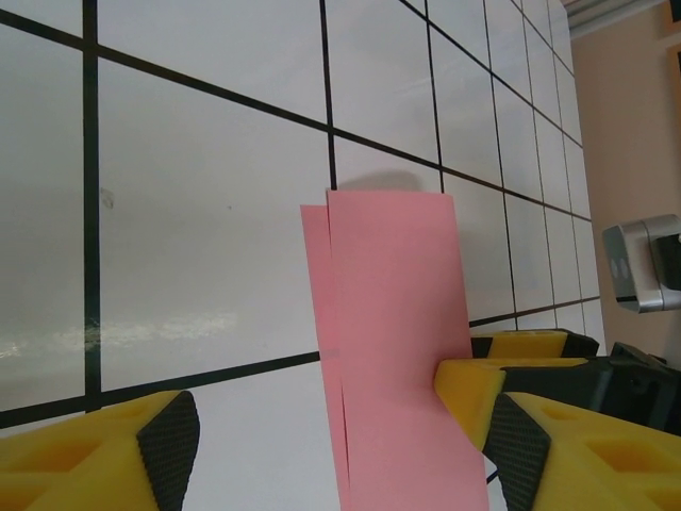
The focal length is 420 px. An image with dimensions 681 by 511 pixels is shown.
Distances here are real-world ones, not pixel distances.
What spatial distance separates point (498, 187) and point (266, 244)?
236 mm

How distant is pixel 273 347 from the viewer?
15.7 cm

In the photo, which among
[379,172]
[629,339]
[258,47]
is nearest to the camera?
[258,47]

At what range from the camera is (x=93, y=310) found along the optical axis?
4.50 inches

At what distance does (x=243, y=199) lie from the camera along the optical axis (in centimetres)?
15.4

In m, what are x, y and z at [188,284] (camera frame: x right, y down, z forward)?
(-0.048, 0.009, 0.136)

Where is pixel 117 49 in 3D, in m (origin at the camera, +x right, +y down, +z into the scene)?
(-0.067, -0.063, 0.127)

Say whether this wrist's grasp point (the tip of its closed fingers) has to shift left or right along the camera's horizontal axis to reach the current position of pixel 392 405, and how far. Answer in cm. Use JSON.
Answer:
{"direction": "right", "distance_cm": 2.3}

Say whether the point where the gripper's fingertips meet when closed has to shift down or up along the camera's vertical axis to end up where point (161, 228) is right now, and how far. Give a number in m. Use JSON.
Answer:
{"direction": "up", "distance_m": 0.043}

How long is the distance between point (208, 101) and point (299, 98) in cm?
4.6

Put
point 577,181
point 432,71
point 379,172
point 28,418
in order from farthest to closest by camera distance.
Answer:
point 577,181, point 432,71, point 379,172, point 28,418

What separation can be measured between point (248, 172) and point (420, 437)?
0.145 meters

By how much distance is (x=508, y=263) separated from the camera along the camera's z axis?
0.330 m

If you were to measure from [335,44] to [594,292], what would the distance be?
1.569 ft

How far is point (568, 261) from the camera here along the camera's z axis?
457 mm

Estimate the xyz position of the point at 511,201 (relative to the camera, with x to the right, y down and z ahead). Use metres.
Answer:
(0.144, -0.047, 0.350)

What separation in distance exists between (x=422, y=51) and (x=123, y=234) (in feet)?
0.731

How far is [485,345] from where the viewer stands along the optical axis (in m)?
0.241

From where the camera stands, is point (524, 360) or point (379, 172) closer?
point (524, 360)

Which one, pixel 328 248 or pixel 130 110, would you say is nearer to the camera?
pixel 130 110

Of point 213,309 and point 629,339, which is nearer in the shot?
point 213,309

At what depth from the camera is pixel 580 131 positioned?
0.567m

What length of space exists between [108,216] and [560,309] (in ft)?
1.368

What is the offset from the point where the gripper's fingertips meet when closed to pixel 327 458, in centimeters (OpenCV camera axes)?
(-0.6, 4.7, 7.7)

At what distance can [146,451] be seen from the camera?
0.072 metres

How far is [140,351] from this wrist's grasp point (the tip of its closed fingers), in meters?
0.066

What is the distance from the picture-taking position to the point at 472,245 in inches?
11.32
